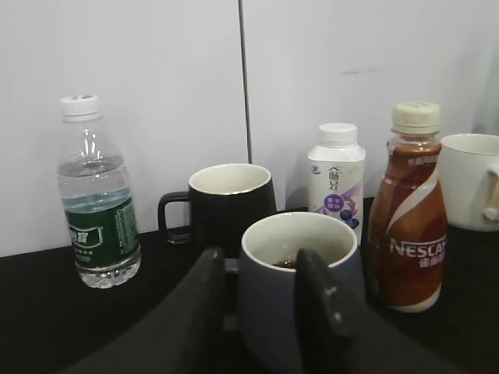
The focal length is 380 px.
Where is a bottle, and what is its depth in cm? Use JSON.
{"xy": [94, 185], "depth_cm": 33.5}
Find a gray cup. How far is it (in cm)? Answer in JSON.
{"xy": [273, 241], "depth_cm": 29.2}
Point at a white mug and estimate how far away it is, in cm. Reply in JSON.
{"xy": [468, 160], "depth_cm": 41.3}
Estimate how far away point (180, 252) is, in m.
0.408
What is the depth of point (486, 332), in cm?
27.6
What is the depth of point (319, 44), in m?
0.445
